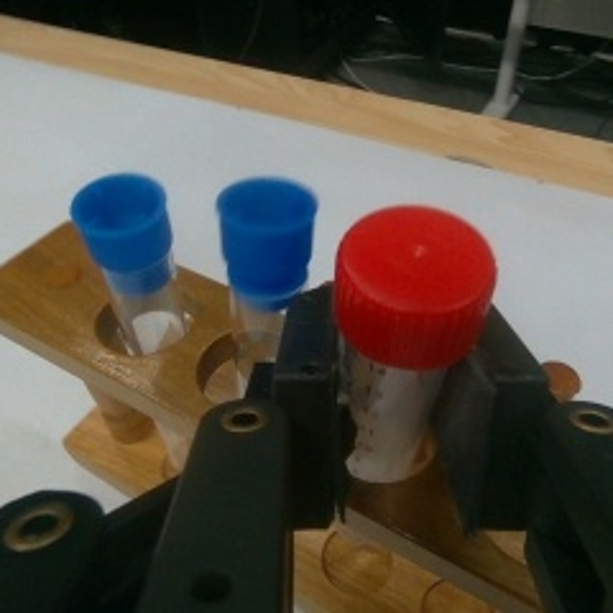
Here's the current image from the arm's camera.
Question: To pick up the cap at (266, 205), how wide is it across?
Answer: 1.4 cm.

